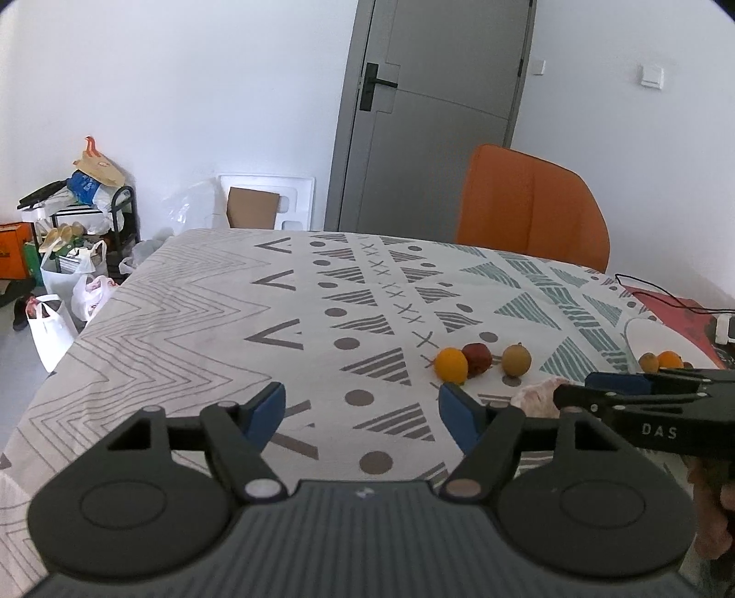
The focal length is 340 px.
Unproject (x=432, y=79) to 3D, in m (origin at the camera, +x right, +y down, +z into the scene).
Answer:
(0.314, -1.054, 1.309)

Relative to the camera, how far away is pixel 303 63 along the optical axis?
120.7 centimetres

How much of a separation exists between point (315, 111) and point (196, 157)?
0.590 m

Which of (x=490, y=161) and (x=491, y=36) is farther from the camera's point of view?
(x=491, y=36)

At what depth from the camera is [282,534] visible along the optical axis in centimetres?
4.6

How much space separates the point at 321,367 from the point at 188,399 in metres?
0.091

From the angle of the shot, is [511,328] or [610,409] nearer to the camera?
[610,409]

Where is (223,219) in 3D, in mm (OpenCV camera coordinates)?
(-629, -392, 1401)

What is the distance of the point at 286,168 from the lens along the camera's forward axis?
1.463 meters

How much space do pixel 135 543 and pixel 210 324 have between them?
22.6 cm

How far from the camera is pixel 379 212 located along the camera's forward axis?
5.350 ft

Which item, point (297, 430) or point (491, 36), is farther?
point (491, 36)

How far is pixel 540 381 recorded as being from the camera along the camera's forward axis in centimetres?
25.1

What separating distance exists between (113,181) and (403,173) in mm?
1390

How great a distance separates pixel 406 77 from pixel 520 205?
100.5 centimetres

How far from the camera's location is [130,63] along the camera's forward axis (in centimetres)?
100.2

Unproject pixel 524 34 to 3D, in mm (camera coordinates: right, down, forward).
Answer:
(818, -1394, 1187)

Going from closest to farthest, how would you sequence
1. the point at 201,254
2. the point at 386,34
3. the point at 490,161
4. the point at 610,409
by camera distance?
the point at 610,409 → the point at 201,254 → the point at 490,161 → the point at 386,34

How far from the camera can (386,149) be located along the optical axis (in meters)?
1.474

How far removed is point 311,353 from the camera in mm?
236

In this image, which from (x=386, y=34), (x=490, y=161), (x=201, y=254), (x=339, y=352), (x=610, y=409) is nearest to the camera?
(x=610, y=409)

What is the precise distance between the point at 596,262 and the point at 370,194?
43.82 inches

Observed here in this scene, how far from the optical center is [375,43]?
1.188 metres
